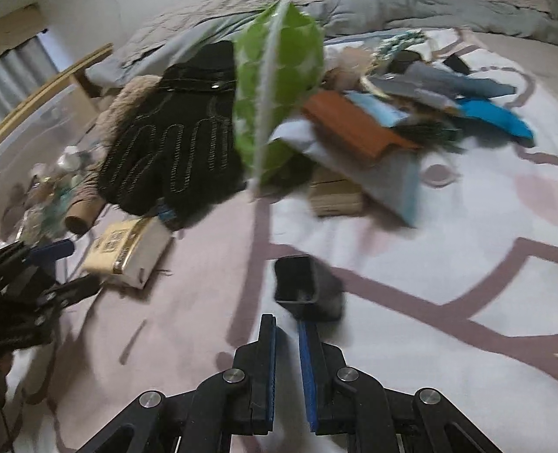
I'd like the distance from the camera to the small black box near (304, 287). Reply in plain English.
=> The camera is 111 millimeters from the small black box near (304, 287).
Need depth of pixel (395, 174) from the camera. Reply in plain English.
=> About 147 millimeters.
What is the Euclidean distance between the small black box near (304, 287) and pixel (172, 178)? Reply in plain English.
=> It comes to 145 millimeters.
